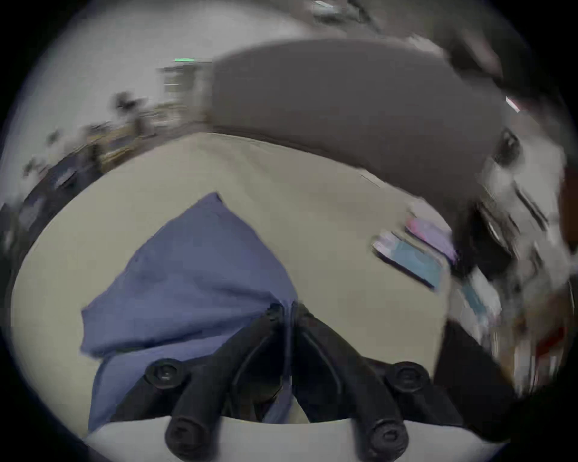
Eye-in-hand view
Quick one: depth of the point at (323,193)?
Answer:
40.5 cm
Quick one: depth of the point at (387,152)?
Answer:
43.4 cm
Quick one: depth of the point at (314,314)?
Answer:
20.8 cm
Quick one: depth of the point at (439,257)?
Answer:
24.8 cm
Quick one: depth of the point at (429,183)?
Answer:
40.0 cm
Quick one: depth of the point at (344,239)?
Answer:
30.5 cm
